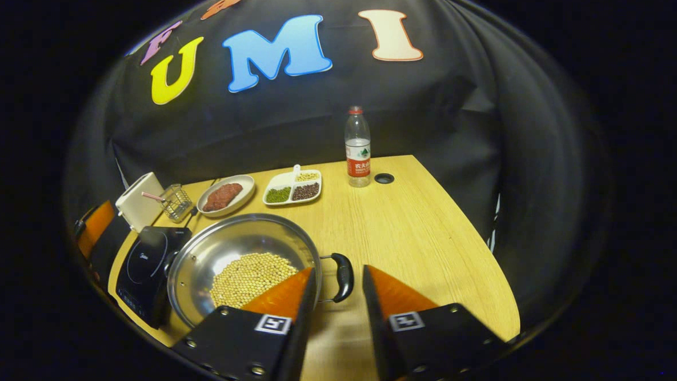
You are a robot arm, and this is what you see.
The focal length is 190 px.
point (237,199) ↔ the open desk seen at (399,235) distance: 0.46 m
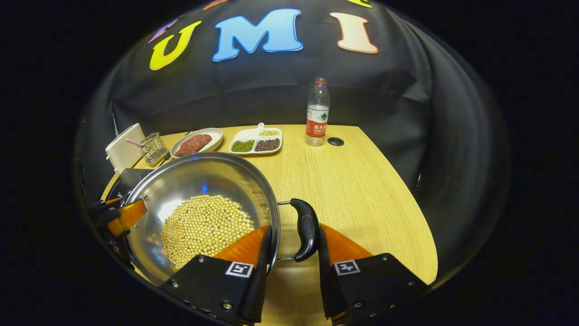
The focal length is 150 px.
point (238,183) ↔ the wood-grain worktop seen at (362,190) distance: 0.25 m
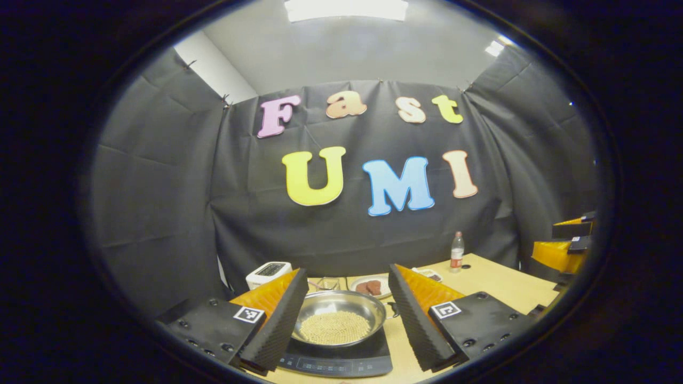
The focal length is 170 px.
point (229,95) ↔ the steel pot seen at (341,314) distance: 2.00 m
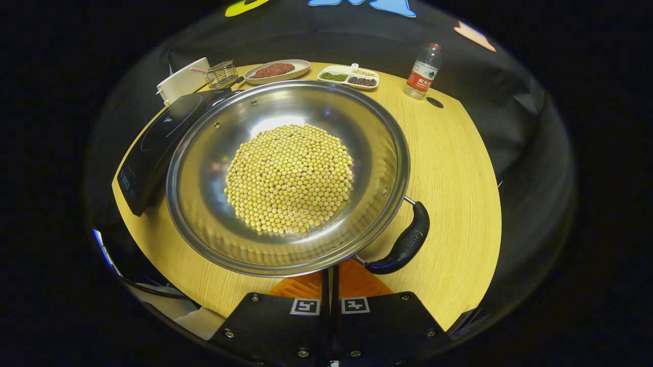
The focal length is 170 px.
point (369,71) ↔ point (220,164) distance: 0.51 m
